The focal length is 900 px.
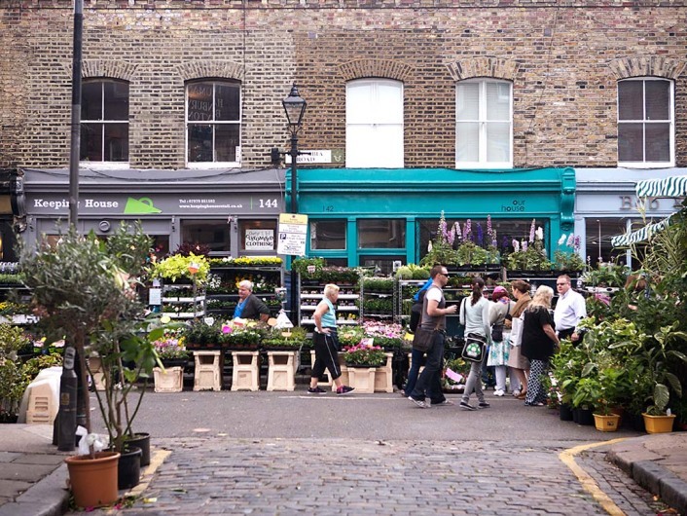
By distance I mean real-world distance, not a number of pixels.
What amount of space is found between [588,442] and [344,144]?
36.7 feet

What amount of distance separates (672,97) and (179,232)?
37.9 ft

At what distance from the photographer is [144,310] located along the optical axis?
7.87 m

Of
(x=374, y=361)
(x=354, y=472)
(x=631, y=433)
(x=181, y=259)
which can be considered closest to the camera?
(x=354, y=472)

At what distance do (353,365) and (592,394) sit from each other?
478cm

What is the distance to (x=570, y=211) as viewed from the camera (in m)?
20.1

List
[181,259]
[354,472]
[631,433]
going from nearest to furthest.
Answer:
[354,472], [631,433], [181,259]

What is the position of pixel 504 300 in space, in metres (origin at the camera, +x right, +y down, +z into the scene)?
(2.70, 0.71, 15.14)

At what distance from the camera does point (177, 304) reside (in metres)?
17.5

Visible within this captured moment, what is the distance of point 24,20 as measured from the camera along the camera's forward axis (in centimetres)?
2053

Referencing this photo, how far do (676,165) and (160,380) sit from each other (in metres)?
12.5

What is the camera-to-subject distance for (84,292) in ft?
23.2

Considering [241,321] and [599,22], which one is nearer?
[241,321]

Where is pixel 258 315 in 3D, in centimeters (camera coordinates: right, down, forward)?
(-160, 109, 1700)

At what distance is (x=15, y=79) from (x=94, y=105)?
184 cm

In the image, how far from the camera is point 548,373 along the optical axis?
13633 mm

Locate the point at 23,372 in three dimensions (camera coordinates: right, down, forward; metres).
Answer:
(-4.24, 1.52, 11.98)

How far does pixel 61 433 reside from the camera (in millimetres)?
9031

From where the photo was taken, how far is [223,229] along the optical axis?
807 inches

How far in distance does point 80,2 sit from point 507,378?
1031 centimetres

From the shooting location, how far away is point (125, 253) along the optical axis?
309 inches

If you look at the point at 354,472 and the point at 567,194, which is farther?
the point at 567,194
